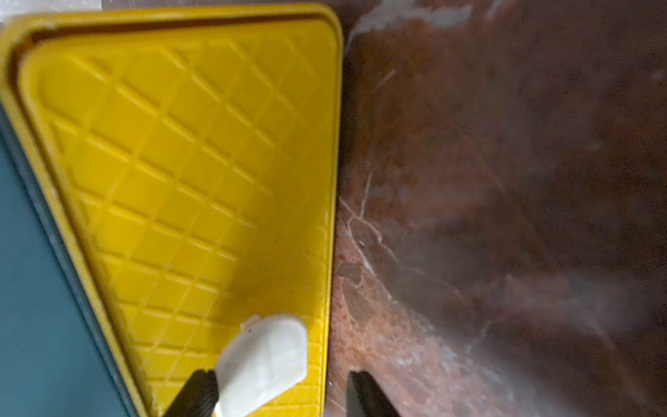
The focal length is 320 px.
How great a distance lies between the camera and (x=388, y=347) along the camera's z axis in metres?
0.122

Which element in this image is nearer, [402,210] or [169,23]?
[169,23]

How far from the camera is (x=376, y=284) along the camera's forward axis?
115 mm

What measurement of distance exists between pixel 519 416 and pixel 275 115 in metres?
0.094

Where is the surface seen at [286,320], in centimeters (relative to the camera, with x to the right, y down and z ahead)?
(-1.6, 3.3, 10.3)

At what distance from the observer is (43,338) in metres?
0.057

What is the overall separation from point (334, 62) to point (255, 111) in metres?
0.025

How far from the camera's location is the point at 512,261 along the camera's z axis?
80 millimetres

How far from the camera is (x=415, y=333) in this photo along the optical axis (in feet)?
0.357

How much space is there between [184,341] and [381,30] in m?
0.092

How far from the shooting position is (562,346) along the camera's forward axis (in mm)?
78

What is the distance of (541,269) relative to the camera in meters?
0.076

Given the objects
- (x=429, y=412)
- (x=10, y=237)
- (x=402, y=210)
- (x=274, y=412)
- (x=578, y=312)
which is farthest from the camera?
(x=274, y=412)

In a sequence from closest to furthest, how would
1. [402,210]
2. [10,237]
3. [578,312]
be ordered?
[10,237] < [578,312] < [402,210]

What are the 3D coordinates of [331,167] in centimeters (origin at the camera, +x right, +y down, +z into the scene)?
(-0.1, -1.2, 10.0)

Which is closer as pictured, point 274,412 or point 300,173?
point 300,173

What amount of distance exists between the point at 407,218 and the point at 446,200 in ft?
0.043

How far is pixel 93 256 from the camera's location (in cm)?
6.0

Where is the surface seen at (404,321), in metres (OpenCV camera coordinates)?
(0.022, 0.033, 0.111)

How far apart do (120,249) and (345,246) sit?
0.244 feet

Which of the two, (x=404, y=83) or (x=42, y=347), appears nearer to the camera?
(x=42, y=347)

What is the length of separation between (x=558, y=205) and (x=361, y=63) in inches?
2.09

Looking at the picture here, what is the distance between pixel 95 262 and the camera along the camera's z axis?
0.198ft
